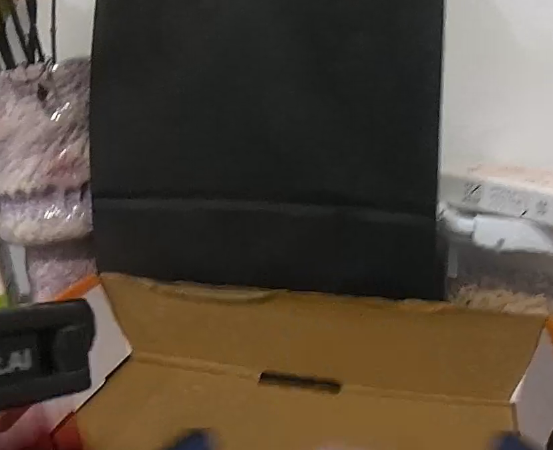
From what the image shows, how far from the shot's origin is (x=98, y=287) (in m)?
0.356

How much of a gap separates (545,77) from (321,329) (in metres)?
0.262

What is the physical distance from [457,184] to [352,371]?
14.0cm

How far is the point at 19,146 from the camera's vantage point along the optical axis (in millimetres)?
354

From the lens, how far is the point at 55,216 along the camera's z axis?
14.51 inches

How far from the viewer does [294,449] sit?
26.7 cm

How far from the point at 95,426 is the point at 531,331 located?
0.286 metres

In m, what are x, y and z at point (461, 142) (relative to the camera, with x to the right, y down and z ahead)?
(0.145, -0.070, 0.376)

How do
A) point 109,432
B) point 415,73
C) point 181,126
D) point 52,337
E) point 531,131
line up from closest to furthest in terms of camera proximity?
1. point 52,337
2. point 415,73
3. point 109,432
4. point 181,126
5. point 531,131

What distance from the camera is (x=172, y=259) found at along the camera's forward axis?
1.146 ft

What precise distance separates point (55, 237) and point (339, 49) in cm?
25.4

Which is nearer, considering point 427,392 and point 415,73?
point 415,73

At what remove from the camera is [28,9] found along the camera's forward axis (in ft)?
1.046

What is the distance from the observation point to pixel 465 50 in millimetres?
357

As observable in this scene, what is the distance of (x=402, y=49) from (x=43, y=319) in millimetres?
237

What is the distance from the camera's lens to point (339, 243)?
12.05 inches

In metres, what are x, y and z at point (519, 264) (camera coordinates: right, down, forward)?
(0.154, 0.021, 0.288)

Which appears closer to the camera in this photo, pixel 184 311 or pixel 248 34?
pixel 248 34

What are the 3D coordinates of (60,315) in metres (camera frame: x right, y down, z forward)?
(-0.044, 0.016, 0.093)

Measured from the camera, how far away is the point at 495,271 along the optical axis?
0.974ft

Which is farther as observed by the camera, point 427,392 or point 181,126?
point 181,126

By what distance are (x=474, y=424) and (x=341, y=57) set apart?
236 mm

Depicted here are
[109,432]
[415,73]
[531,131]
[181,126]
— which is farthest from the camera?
[531,131]
